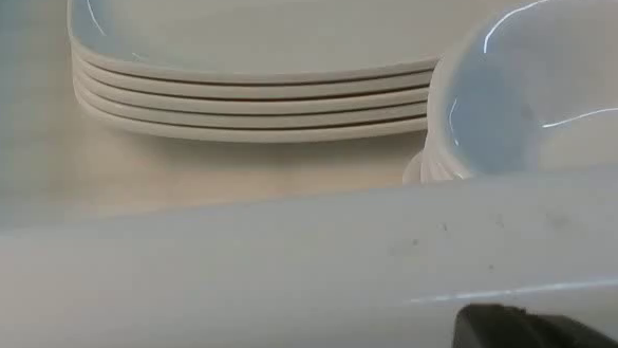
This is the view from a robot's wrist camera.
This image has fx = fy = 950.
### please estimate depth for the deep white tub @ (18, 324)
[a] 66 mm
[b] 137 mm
b

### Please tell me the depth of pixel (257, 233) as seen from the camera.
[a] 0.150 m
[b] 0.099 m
a

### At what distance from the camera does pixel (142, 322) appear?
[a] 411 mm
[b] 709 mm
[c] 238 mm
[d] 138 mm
d

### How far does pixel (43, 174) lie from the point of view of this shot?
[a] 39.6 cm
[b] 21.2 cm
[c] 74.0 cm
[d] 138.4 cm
a

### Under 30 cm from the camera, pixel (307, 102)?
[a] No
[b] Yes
a

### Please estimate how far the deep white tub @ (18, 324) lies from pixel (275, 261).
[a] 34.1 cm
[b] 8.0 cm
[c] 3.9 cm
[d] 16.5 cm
c

